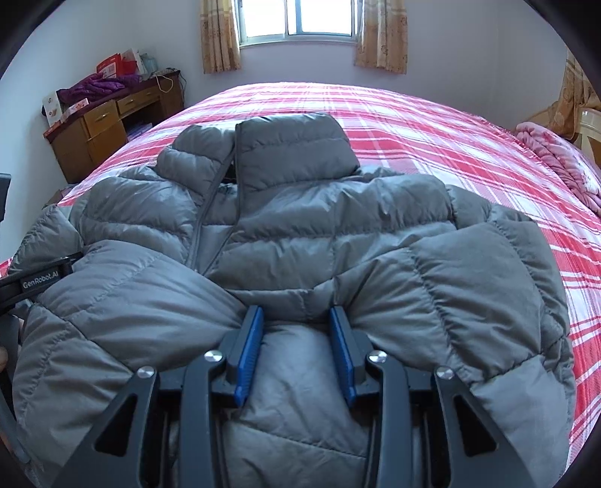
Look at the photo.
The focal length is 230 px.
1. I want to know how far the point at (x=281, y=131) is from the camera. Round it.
17 cm.
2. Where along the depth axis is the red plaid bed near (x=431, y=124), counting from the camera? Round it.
40 cm.
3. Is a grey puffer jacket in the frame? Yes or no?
Yes.
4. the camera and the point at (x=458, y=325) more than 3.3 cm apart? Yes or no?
Yes.
